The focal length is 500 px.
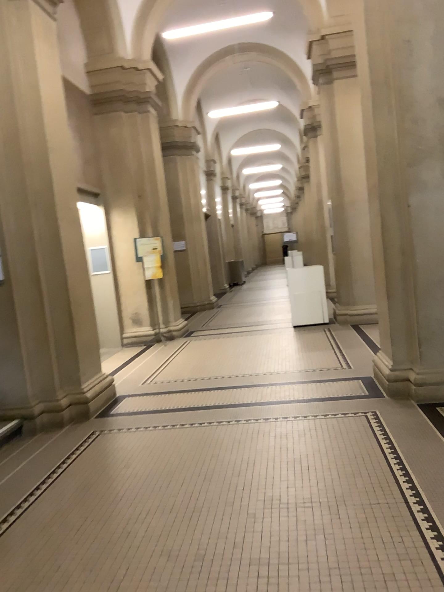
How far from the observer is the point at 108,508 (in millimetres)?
2918

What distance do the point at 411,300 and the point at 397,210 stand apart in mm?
786

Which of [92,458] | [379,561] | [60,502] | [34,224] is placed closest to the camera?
[379,561]

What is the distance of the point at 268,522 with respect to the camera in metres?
2.57

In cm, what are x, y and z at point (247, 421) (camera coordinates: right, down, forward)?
(20, 105, 413)

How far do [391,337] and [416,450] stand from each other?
4.63 feet

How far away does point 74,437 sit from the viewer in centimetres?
418

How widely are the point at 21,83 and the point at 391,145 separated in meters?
3.34

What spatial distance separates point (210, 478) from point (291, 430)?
2.98 feet

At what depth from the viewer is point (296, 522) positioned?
2541 millimetres

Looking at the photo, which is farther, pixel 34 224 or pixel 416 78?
pixel 34 224

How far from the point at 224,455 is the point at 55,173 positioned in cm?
299

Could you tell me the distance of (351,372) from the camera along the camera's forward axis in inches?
196

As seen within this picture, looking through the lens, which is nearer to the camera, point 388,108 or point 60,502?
point 60,502

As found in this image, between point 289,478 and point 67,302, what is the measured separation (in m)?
2.79

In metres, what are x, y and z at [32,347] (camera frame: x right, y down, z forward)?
(-1.75, 0.48, 4.56)

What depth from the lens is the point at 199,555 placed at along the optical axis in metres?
2.37

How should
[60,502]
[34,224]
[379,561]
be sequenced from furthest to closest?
[34,224], [60,502], [379,561]

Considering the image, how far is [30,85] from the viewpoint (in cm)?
456

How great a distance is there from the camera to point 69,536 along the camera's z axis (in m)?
2.67

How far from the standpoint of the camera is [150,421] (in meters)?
4.38

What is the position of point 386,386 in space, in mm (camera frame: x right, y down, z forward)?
(1429, 805, 4352)
